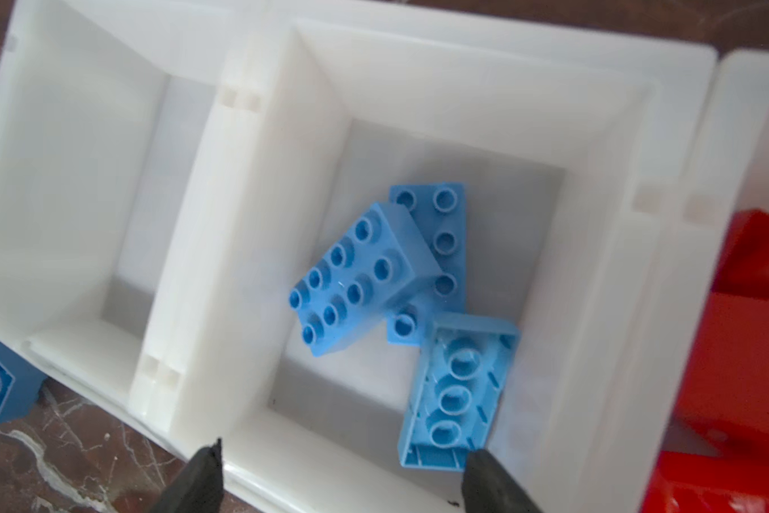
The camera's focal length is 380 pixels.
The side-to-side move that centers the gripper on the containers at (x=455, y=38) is 1.3 inches to the right.
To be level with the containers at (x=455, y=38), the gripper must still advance 2.2 inches.
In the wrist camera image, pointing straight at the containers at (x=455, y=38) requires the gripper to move up.
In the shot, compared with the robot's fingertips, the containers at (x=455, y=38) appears higher.
